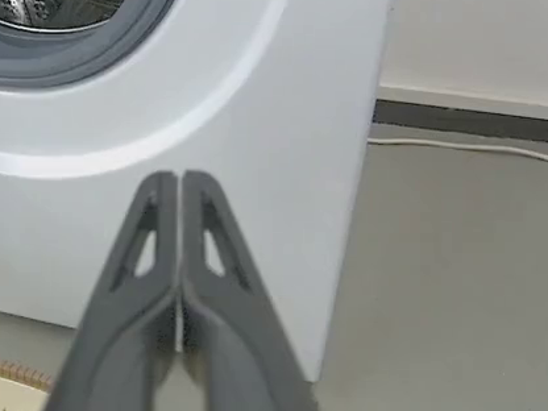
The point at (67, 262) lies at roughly 0.61 m from the camera.
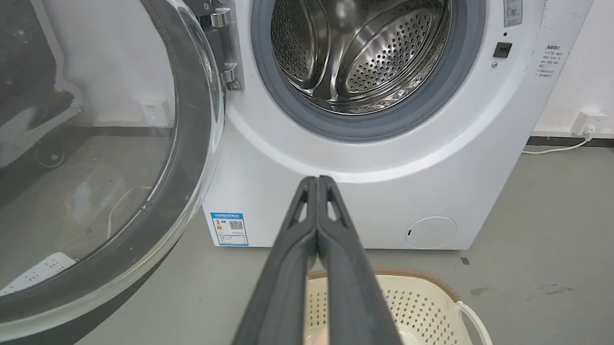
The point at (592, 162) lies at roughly 0.97 m from the camera.
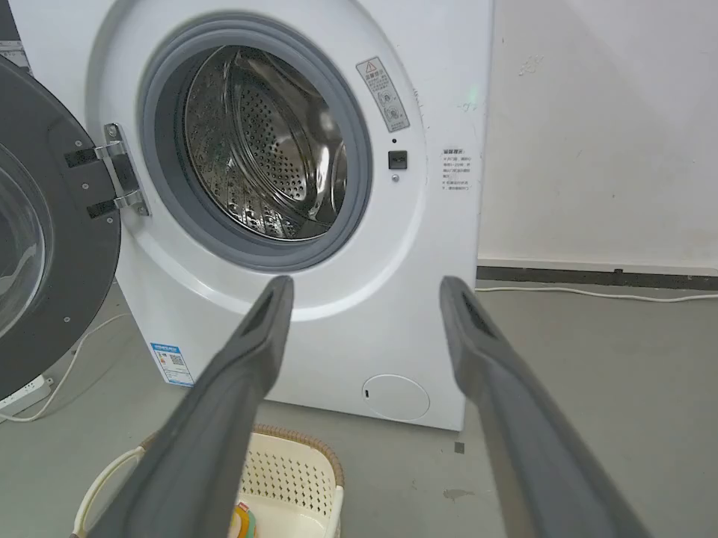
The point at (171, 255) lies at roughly 0.61 m from the camera.
